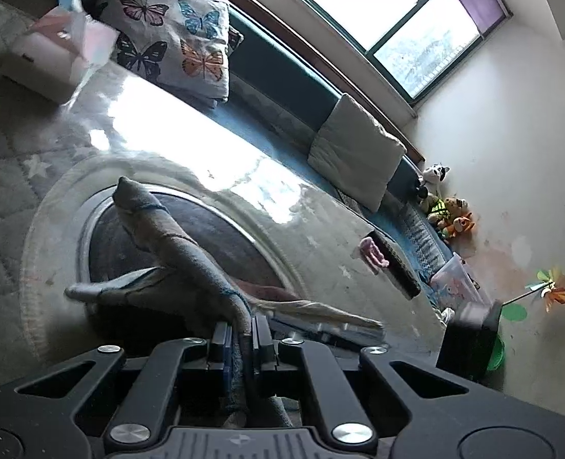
the surface at (514, 39) ↔ the surface at (325, 412) distance	3.42 m
the surface at (514, 39) rearward offset from the surface at (325, 412)	2.35 m
depth of the surface at (485, 245)	2.19 m
dist the surface at (485, 245) to the surface at (460, 256)	0.18 m
sensor-to-surface at (195, 52) distance	1.39 m
depth at the surface at (397, 32)	2.65 m
the surface at (460, 256) depth from viewpoint	2.30 m
